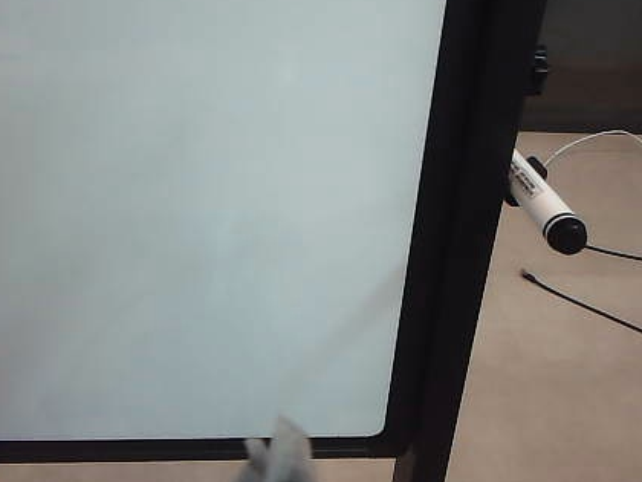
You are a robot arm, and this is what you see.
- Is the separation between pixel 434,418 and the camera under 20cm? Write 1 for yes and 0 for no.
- 0
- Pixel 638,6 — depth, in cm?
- 226.6cm.
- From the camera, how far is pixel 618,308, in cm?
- 161.9cm.
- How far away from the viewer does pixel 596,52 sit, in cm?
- 234.6cm.
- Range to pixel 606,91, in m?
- 2.428m.
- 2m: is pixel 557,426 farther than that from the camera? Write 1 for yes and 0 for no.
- 0
